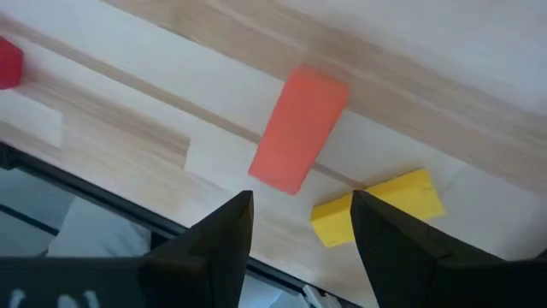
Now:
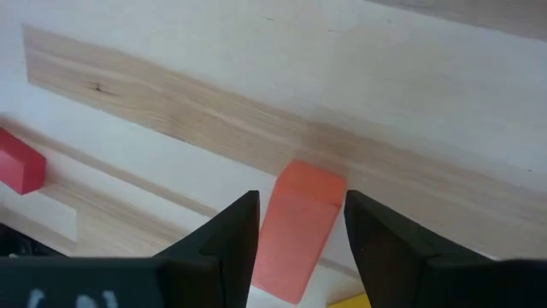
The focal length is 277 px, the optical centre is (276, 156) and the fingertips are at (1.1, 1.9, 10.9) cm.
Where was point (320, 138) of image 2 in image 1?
[331, 43]
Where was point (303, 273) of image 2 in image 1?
[301, 171]
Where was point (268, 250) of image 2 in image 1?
[270, 149]
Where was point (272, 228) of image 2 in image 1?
[275, 130]
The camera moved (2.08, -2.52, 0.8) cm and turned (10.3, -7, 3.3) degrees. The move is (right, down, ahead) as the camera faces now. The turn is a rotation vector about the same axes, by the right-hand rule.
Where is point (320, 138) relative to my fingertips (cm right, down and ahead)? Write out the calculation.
In image 1: (331, 43)
Lens distortion: small
Without the rotation = (331, 43) rotated by (-10.3, 7, -3.3) degrees = (358, 91)
Shift in y = 91 - 138 = -47 px
Pixels from centre = 91 - 156 = -65 px
Depth = (focal length * move down - pixels from centre * move ahead) / shift = (277 * (-2.52) - (-65) * 0.8) / (-47) = (-698.04 - (-52)) / (-47) = -646.04 / (-47) = 13.7 cm
Right of the camera = (x - centre x) * depth / focal length = (320 - 276) * 13.7 / 277 = 2.2 cm
Down from the camera = (y - centre y) * depth / focal length = (138 - 156) * 13.7 / 277 = -0.9 cm
From the fingertips = (right, down, depth) - fingertips = (2.2, -0.9, 13.7) - (1.1, 1.9, 10.9) = (1.1, -2.8, 2.8) cm
Would closing now pinch that exact spot? no
